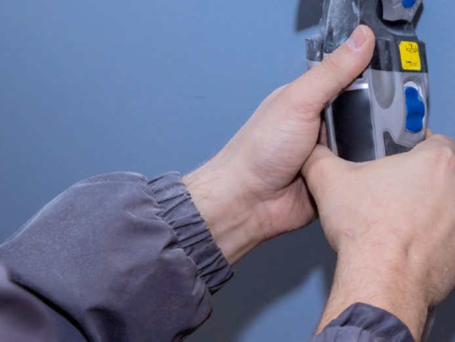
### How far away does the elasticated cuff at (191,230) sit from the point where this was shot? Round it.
72 cm.

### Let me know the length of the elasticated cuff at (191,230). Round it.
My estimate is 8 cm.

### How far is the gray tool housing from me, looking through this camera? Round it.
The camera is 67 cm from the gray tool housing.

